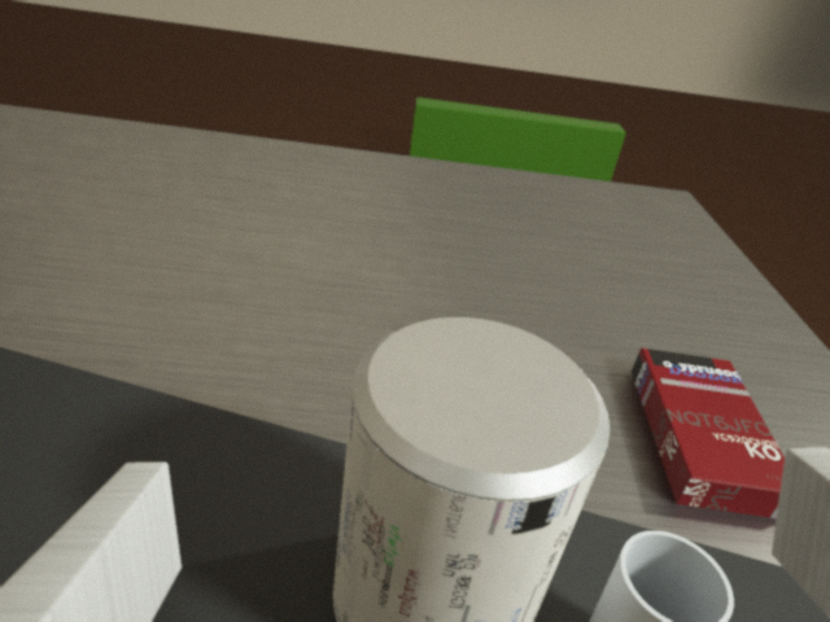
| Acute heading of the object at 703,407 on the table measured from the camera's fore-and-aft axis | 1 degree |
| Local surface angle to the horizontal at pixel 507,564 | 90 degrees |
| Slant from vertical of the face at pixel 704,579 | 1 degree |
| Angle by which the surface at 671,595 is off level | 89 degrees |
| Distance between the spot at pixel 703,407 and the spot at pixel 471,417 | 21.3 cm |
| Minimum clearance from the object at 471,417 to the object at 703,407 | 9.5 cm |
